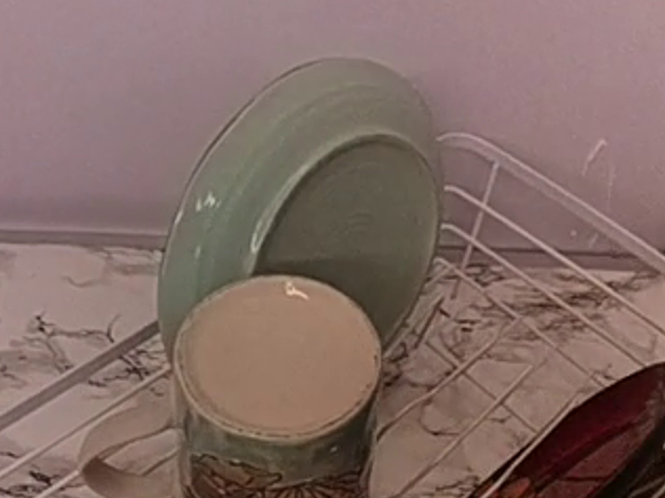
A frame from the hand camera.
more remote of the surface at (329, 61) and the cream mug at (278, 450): surface at (329, 61)
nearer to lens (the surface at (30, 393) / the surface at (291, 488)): surface at (291, 488)
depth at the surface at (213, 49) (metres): 0.434
